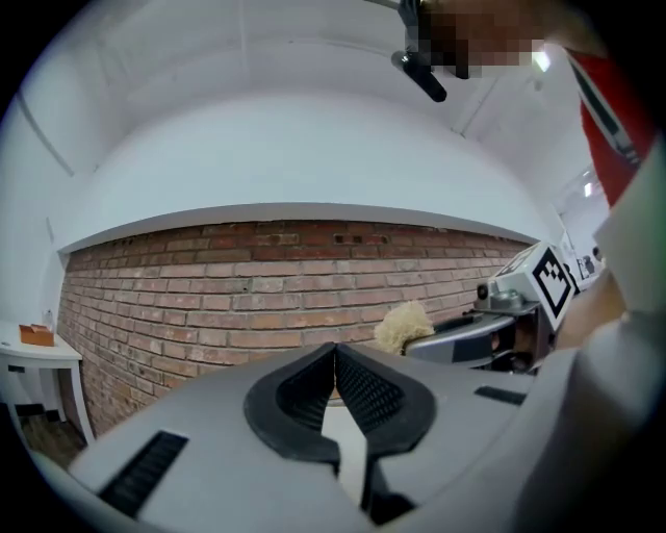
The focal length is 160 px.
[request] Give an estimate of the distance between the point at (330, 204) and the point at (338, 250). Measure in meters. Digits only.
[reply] 0.176
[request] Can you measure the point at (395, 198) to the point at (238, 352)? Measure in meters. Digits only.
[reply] 0.768
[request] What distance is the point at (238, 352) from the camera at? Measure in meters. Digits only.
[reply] 0.421
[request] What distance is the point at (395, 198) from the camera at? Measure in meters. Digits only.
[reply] 0.546
